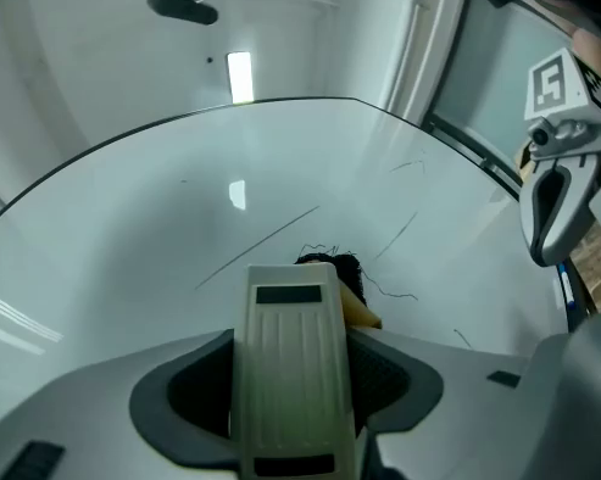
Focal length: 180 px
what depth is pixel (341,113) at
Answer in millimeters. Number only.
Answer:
439
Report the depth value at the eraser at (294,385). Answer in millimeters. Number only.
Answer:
75
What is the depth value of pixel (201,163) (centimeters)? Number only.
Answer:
19.0
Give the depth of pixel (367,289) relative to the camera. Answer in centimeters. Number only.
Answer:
13.3
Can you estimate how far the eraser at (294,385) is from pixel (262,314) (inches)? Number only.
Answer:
1.6
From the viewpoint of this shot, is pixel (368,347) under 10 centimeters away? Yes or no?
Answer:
yes
